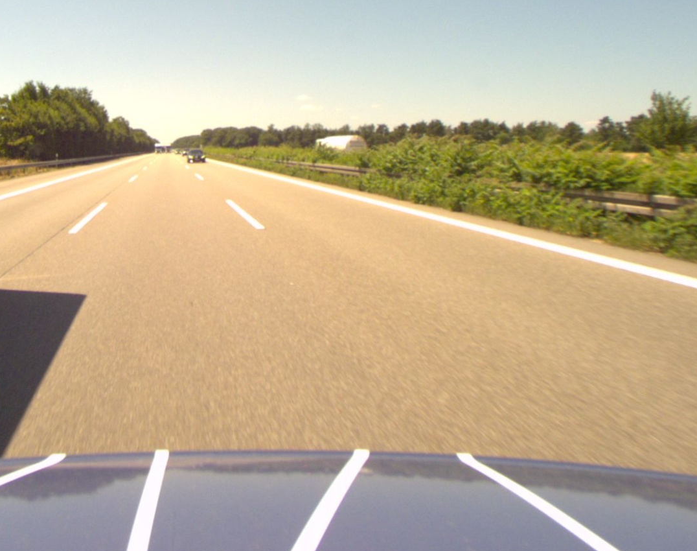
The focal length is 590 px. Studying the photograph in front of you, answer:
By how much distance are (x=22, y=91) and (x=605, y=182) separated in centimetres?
5733

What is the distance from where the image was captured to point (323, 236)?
10871mm

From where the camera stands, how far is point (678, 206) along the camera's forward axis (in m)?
9.53

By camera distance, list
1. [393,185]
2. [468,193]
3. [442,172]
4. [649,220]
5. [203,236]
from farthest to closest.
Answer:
[393,185] > [442,172] > [468,193] > [203,236] > [649,220]

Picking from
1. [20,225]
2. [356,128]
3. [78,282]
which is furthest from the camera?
[356,128]

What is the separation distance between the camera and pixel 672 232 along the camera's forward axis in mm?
9912

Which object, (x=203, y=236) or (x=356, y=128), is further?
(x=356, y=128)

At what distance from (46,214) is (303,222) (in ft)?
21.3

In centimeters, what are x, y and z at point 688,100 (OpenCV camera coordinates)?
(1934, -1090, 4194)

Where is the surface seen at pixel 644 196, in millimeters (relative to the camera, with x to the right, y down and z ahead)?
(4098, -1279, 10386)

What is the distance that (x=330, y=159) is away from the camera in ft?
91.4

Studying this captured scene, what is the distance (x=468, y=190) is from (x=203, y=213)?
5.85m

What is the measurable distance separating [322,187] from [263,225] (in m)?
10.9

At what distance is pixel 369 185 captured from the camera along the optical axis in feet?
64.2

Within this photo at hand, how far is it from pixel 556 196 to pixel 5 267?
363 inches

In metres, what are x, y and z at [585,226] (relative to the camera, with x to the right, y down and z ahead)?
(3.41, -0.86, 10.68)

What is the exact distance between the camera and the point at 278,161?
36.2 metres

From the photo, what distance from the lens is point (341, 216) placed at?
1384 cm

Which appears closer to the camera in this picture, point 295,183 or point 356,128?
point 295,183

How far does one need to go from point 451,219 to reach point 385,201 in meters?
3.76

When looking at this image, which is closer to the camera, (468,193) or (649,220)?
(649,220)

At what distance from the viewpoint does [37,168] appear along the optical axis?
40.3m

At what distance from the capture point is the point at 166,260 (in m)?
8.41
